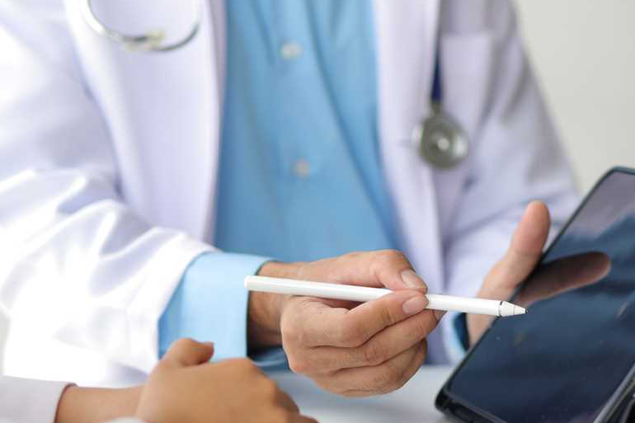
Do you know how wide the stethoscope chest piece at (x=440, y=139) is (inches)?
Close to 1.6 inches.
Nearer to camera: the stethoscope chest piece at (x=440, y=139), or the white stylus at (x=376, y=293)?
The white stylus is the nearer one.
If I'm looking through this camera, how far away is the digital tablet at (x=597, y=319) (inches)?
Its depth is about 37.2 inches.
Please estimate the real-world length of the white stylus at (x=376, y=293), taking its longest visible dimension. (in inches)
Somewhere around 6.4 inches.
